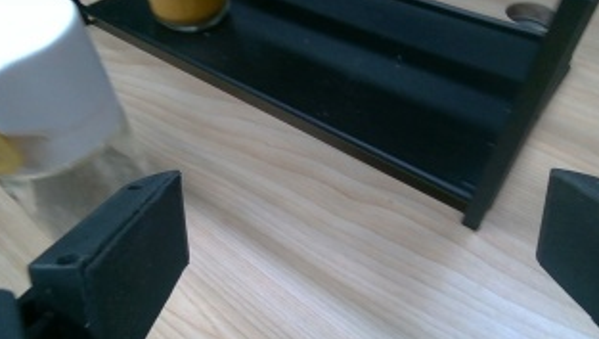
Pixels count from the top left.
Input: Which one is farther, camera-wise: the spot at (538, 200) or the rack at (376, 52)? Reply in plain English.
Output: Of the spot at (538, 200) and the rack at (376, 52), the more remote from the camera is the rack at (376, 52).
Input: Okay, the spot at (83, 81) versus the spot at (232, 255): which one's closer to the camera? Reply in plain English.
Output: In the depth comparison of the spot at (83, 81) and the spot at (232, 255), the closer one is the spot at (83, 81).
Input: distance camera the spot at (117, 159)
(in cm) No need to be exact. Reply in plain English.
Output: The distance from the camera to the spot at (117, 159) is 19 cm.
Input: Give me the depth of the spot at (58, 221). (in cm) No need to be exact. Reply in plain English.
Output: The camera is separated from the spot at (58, 221) by 19 cm.
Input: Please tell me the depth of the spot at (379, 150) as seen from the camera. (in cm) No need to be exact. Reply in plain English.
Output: In this image, the depth of the spot at (379, 150) is roughly 26 cm.
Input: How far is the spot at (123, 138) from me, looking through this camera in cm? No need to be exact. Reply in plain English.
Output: The spot at (123, 138) sits 19 cm from the camera.
